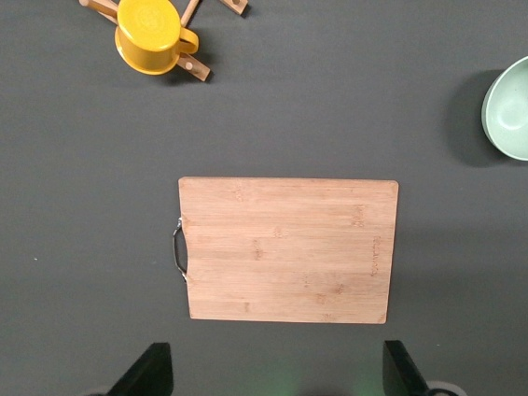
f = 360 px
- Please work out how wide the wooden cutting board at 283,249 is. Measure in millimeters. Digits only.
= 324
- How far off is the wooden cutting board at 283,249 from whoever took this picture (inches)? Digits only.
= 22.4
